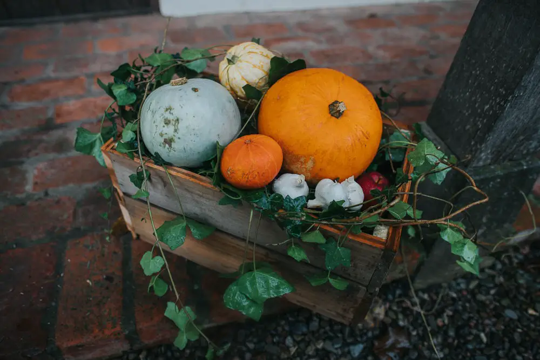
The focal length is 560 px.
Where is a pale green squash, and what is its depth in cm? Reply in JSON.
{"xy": [189, 120], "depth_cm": 93.3}
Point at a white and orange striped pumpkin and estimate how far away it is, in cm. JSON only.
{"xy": [245, 68], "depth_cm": 104.7}
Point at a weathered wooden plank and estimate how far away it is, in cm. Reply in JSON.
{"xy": [234, 218], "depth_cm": 98.4}
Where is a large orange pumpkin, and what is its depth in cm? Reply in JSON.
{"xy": [322, 124], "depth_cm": 95.2}
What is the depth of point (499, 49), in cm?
97.2
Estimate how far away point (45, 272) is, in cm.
115.8
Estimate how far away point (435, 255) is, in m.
1.222
